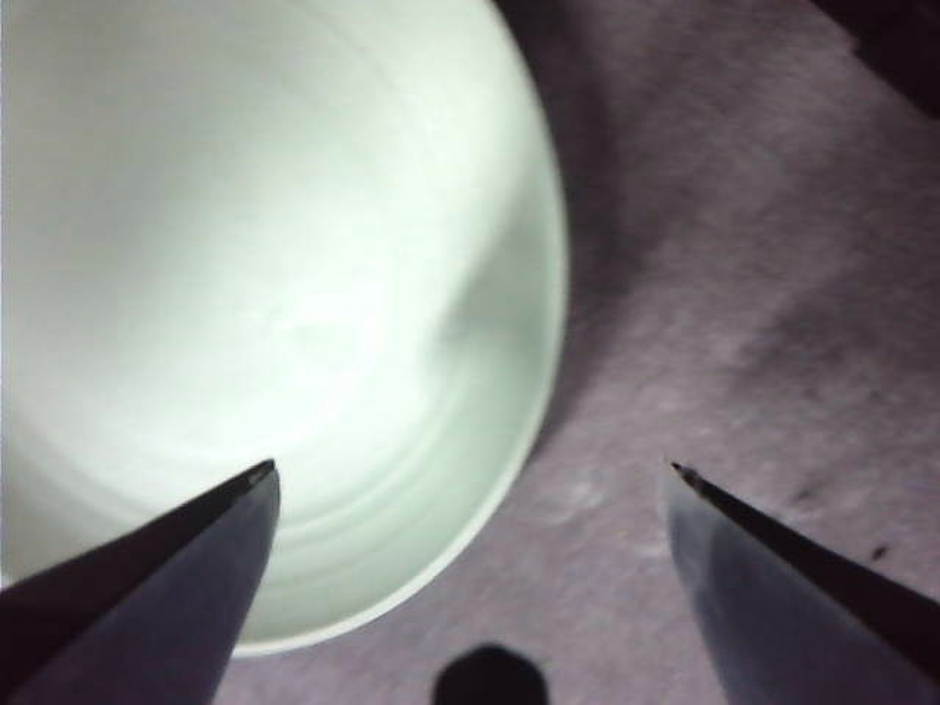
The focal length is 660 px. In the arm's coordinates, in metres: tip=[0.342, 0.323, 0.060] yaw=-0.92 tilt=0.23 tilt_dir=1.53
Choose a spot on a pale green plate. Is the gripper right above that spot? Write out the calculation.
Pale green plate: at (285, 221)
Spot straight below the gripper: (494, 447)
Offset right in the picture ≈ -0.057 m
Offset up in the picture ≈ 0.049 m
Picture right, in the arm's axes = (cos(yaw), sin(yaw)) = (cos(-0.92), sin(-0.92)) = (0.606, -0.796)
Picture up, in the arm's axes = (-sin(yaw), cos(yaw)) = (0.796, 0.606)
Move = offset right × picture right + offset up × picture up = -0.057 × (0.606, -0.796) + 0.049 × (0.796, 0.606) = (0.004, 0.075) m
New position = tip + move = (0.342, 0.323) + (0.004, 0.075) = (0.346, 0.398) m
Distance to move = √(0.004² + 0.075²) = 0.075 m
Lined up (within 0.02 m)? 0.075 ≥ 0.02, so no
